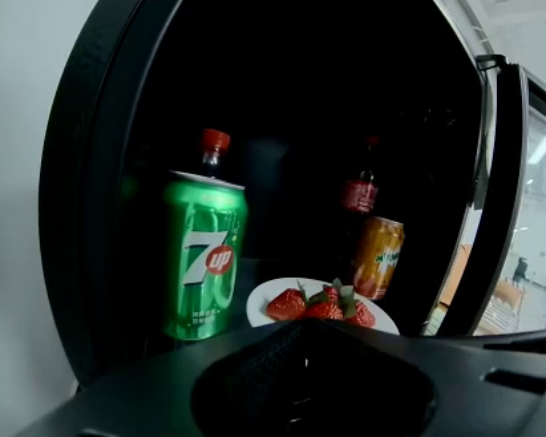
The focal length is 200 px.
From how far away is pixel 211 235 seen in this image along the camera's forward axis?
0.114 meters

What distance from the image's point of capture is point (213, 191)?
11.2 centimetres

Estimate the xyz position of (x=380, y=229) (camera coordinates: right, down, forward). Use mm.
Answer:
(134, 14, 227)

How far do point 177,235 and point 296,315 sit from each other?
12.6 cm

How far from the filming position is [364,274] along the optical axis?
0.239 meters

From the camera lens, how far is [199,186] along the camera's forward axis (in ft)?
0.358

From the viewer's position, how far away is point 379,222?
230 mm

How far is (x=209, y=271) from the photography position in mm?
118

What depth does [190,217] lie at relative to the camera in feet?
0.351

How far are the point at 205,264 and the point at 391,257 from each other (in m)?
0.221

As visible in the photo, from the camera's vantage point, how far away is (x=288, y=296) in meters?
0.184

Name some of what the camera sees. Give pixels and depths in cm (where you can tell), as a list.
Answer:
- plate [269, 296]
- green soda can [205, 259]: 11.4 cm
- glass fridge door [508, 219]
- orange can [377, 257]: 22.9 cm

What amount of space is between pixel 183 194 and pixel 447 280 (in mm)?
318

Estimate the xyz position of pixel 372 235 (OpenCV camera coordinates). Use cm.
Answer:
(12.6, 2.3, 23.4)

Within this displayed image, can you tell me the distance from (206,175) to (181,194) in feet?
0.262
